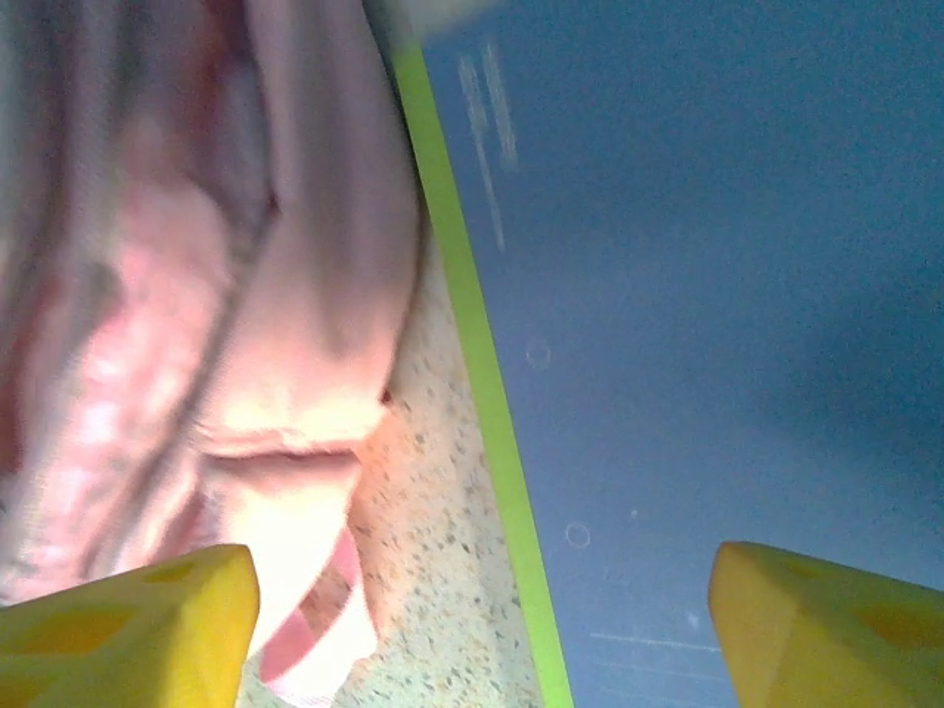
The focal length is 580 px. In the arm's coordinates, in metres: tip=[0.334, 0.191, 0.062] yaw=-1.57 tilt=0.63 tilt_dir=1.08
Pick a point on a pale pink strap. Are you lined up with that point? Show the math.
Pale pink strap: pixel (306, 667)
Going straight down, the gripper lands at: (612, 464)
Error right in the picture ≈ -0.104 m
Error up in the picture ≈ -0.091 m
Picture right, in the arm's axes = (cos(yaw), sin(yaw)) = (cos(-1.57), sin(-1.57)) = (0.001, -1.000)
Picture up, in the arm's axes = (-sin(yaw), cos(yaw)) = (1.000, 0.001)
Move = error right × picture right + error up × picture up = -0.104 × (0.001, -1.000) + (-0.091) × (1.000, 0.001) = (-0.091, 0.104) m
New position = tip + move = (0.334, 0.191) + (-0.091, 0.104) = (0.243, 0.295) m
Length of the move = √((-0.091)² + 0.104²) = 0.138 m
Lined up (within 0.02 m)? 0.138 ≥ 0.02, so no
